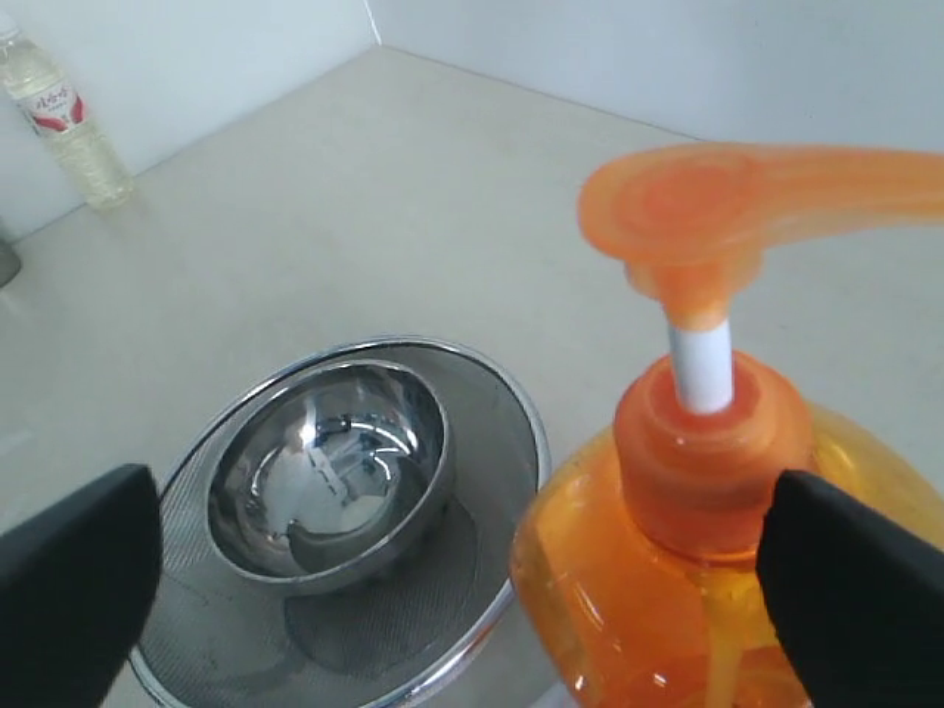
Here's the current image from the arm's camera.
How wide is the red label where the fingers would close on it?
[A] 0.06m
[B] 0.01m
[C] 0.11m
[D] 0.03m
A
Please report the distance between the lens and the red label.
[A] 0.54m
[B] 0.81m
B
